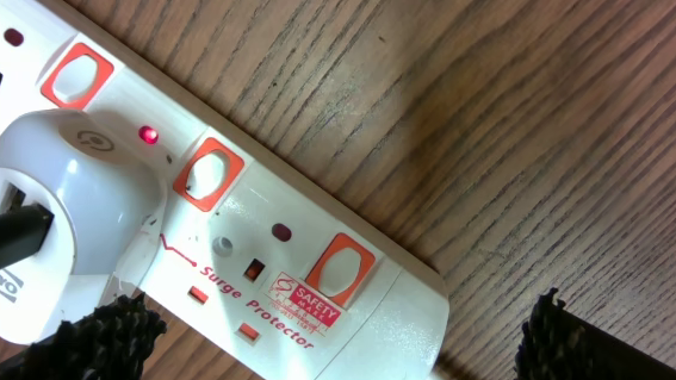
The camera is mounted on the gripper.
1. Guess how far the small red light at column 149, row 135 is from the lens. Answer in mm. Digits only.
128
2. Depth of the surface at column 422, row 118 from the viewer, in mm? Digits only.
136
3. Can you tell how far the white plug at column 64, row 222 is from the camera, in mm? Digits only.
98
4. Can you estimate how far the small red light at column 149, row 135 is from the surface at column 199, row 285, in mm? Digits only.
54
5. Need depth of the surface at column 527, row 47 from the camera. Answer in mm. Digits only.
125
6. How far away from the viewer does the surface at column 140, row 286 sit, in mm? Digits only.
141
